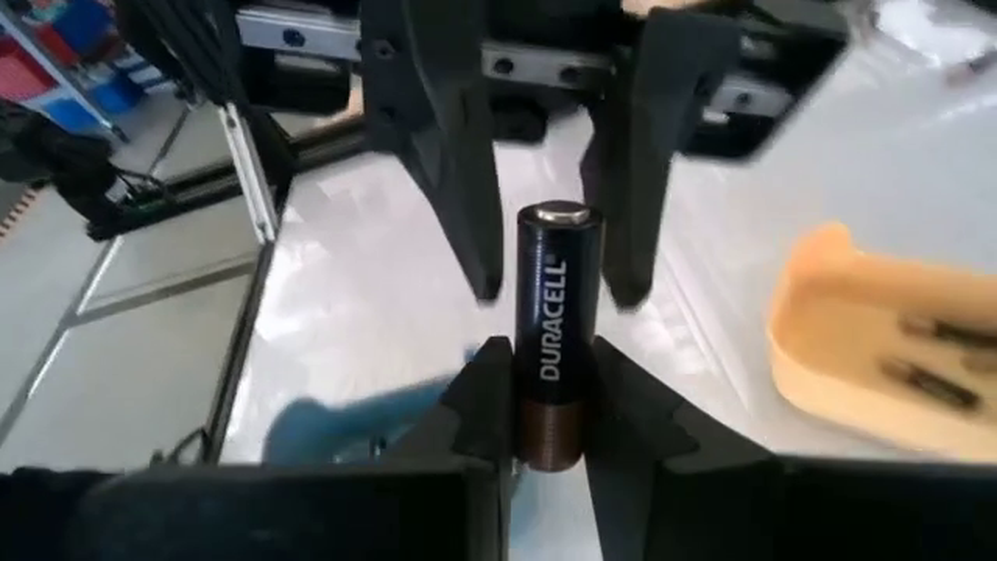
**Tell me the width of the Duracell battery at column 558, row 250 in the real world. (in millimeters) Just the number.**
13

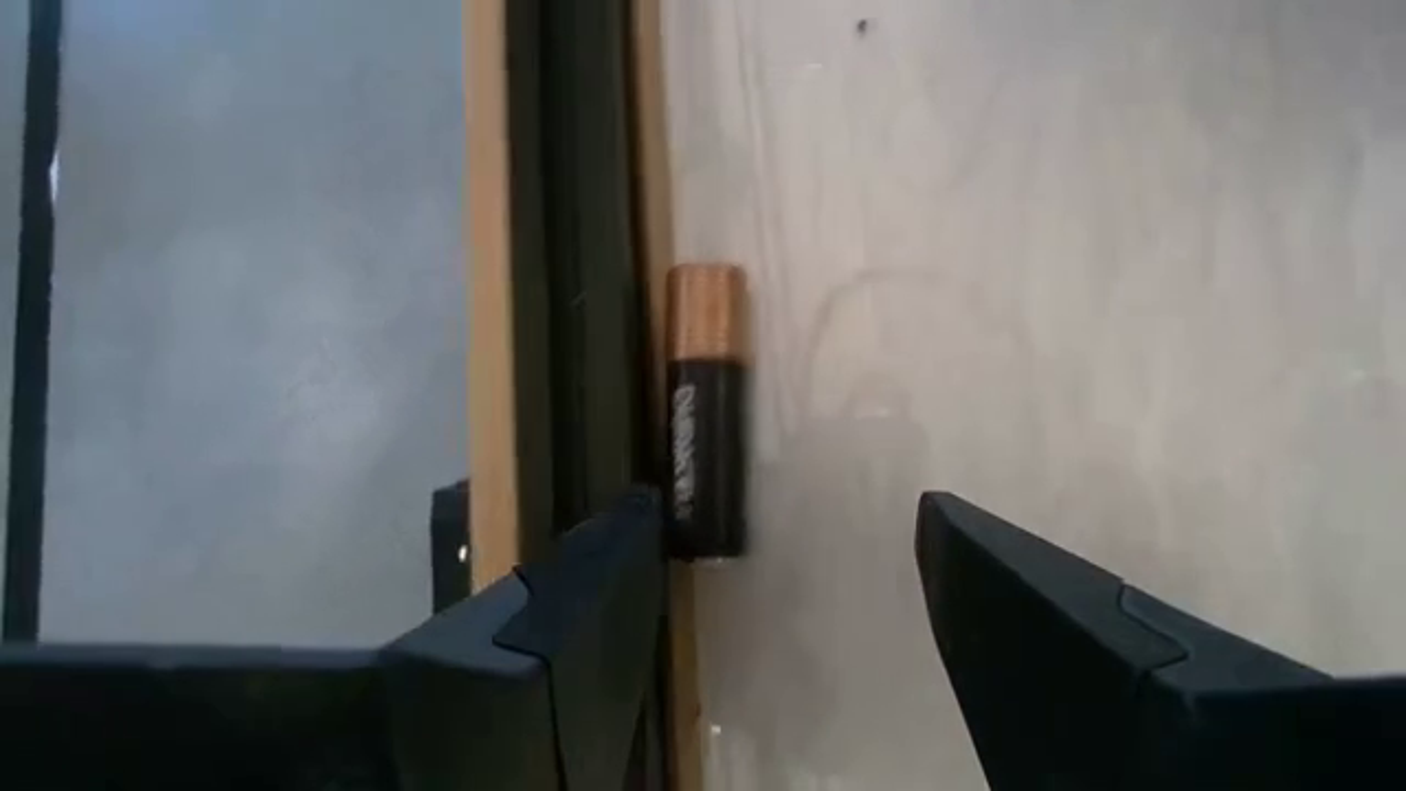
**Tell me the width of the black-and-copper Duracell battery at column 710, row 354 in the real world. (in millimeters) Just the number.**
12

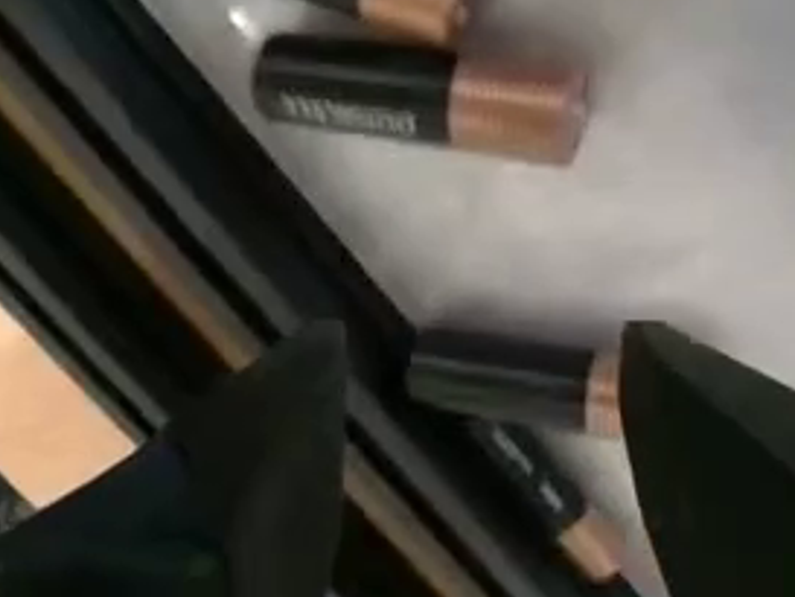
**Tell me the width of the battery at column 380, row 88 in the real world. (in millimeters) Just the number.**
13

